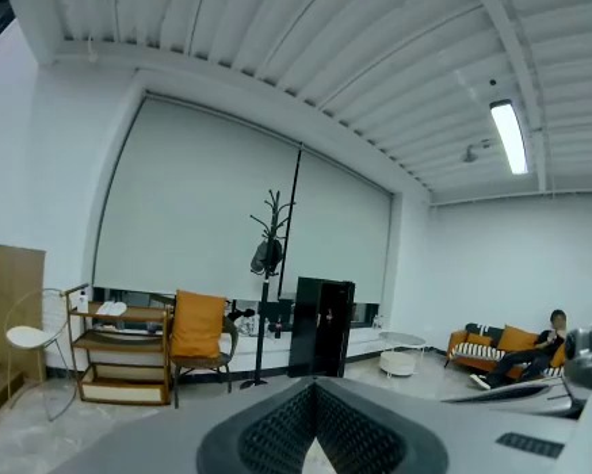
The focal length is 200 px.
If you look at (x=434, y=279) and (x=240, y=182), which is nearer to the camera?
(x=240, y=182)

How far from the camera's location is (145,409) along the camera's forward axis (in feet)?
3.027

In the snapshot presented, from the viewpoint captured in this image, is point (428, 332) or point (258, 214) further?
point (428, 332)

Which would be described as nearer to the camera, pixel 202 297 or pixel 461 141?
pixel 202 297

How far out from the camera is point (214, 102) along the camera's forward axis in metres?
1.917

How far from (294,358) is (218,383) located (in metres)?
0.753

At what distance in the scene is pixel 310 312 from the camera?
171.9 centimetres

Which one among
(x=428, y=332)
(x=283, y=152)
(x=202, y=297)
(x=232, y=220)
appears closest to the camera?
(x=202, y=297)

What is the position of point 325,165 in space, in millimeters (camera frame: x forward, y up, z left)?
(2616, 918, -368)

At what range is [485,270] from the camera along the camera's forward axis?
99.02 inches

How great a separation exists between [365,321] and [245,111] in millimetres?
3184

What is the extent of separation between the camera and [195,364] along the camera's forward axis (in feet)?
3.666

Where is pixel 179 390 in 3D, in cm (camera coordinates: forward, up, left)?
(125.8, -118.6, 98.3)

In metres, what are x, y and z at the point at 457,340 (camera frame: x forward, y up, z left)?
(2.170, -1.397, -2.313)

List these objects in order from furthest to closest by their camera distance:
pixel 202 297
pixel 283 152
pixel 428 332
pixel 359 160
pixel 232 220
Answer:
pixel 428 332 → pixel 359 160 → pixel 283 152 → pixel 232 220 → pixel 202 297

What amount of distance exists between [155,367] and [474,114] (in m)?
3.746

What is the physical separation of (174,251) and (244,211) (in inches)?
29.37

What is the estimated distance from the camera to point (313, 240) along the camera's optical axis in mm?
2400

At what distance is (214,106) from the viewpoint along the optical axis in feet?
6.446

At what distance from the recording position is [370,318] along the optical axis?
2.905 meters

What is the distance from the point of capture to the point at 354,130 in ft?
8.255

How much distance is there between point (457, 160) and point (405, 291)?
2.120 metres

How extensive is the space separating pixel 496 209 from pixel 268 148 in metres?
3.611
